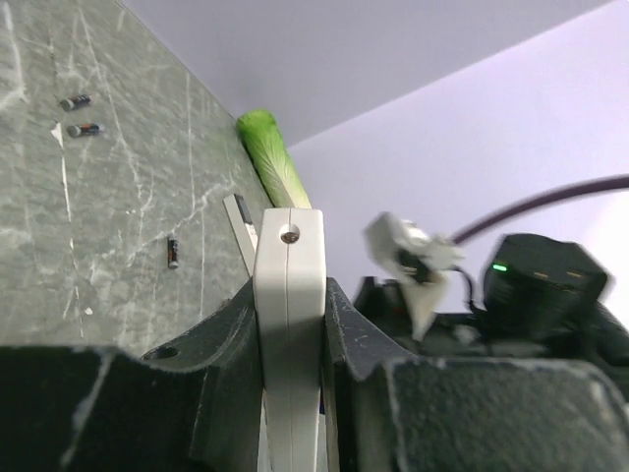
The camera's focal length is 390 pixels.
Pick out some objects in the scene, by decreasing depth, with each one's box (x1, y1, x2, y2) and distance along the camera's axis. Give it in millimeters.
1. black battery: [167, 234, 179, 269]; 428 mm
2. black battery: [67, 123, 105, 138]; 367 mm
3. black battery: [60, 94, 91, 112]; 359 mm

